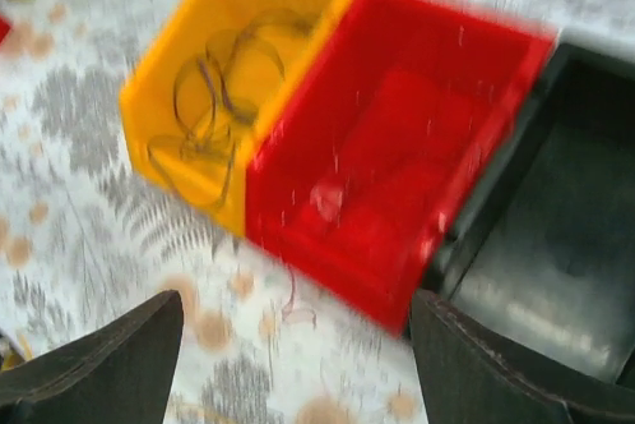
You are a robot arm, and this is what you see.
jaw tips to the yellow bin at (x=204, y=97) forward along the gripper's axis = 0.259 m
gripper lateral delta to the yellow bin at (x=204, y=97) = left 0.076 m
